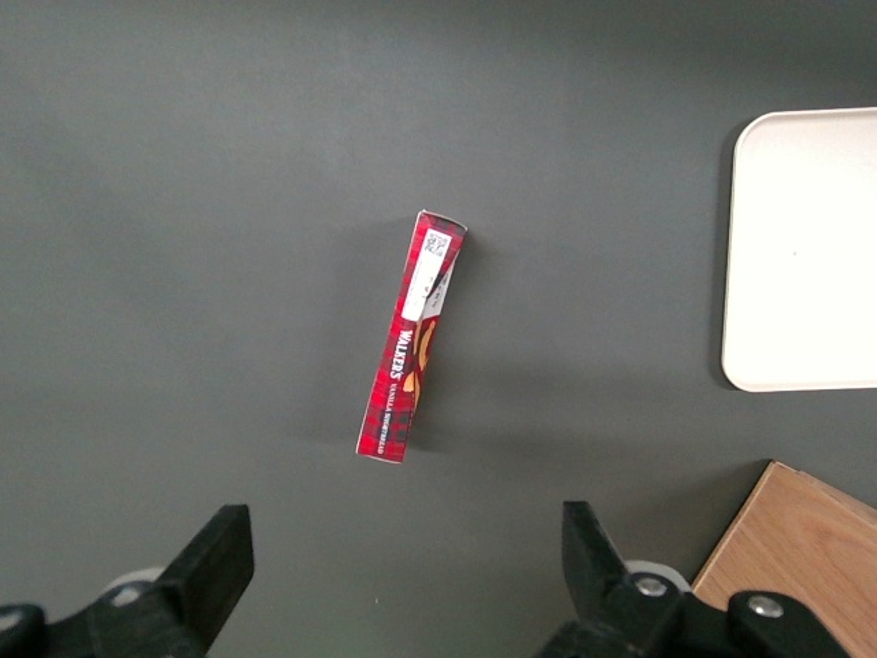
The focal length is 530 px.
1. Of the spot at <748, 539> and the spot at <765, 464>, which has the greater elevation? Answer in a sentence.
It's the spot at <748, 539>.
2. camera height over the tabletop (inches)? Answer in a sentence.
It's 20.6 inches up.
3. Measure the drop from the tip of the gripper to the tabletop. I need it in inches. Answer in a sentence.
I'd estimate 14.8 inches.
